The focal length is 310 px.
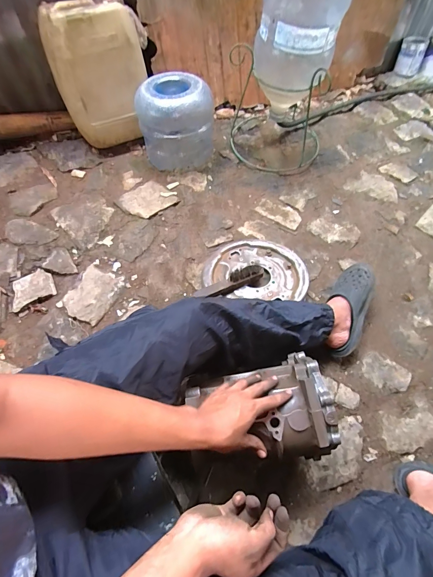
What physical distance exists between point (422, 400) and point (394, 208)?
0.64 m

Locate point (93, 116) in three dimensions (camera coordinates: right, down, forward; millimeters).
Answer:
(-425, -598, 1070)

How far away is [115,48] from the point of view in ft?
3.13

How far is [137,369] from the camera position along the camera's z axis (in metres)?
0.47

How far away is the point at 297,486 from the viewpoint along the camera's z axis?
68.9 cm

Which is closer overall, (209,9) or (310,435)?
(310,435)

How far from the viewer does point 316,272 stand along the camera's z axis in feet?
3.13

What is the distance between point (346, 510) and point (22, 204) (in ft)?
3.97

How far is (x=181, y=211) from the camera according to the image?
3.459 feet

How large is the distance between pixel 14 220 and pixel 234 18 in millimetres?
1092

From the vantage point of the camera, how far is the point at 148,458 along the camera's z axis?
516 millimetres

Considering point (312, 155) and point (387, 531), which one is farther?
point (312, 155)

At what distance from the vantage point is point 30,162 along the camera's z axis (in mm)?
1112

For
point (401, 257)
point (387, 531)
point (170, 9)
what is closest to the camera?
point (387, 531)

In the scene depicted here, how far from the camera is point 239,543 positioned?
0.34 meters

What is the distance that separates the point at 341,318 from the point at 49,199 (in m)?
0.99

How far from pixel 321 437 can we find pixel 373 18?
1.66 m

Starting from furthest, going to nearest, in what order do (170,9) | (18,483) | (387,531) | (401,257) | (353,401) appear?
(170,9) → (401,257) → (353,401) → (387,531) → (18,483)

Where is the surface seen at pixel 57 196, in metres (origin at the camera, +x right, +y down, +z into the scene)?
(-0.540, -0.313, 1.049)

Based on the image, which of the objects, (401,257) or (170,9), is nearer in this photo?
(401,257)

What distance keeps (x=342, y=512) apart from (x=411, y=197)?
40.12 inches

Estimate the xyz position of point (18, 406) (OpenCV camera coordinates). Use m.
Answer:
(-0.199, 0.119, 0.310)

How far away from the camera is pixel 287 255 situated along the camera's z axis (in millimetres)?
933
